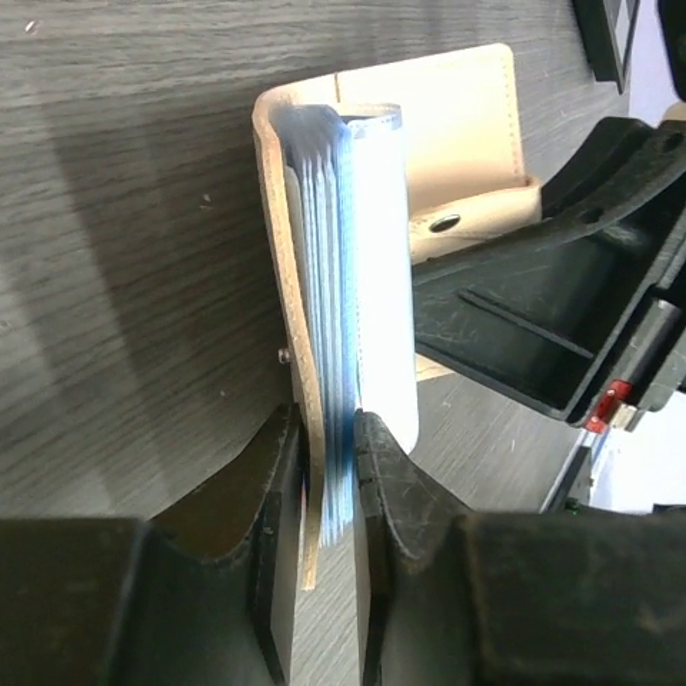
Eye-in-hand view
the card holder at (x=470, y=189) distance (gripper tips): 0.096 meters
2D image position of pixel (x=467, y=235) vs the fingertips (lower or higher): higher
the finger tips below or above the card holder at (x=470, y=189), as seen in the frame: below
